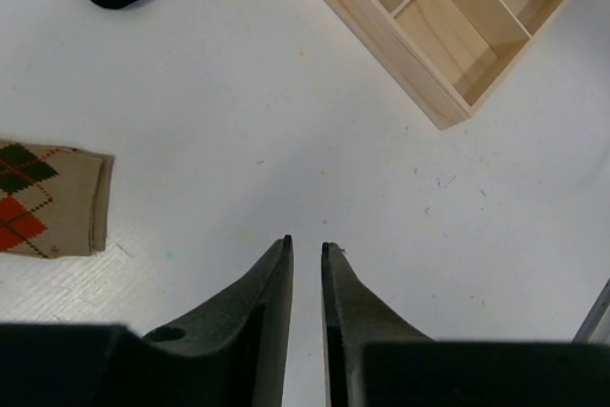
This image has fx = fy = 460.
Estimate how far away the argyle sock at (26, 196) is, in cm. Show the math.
True size: about 7.7 cm
Opposite edges: (20, 254), (32, 144)
Size in the image = sqrt((32 - 20)^2 + (254 - 144)^2) = 111 px
Distance = focal length * true size / size in the image = 460 * 7.7 / 111 = 31.9 cm
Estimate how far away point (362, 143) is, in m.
0.423
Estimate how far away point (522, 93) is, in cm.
49.3
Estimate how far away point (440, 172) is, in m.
0.447
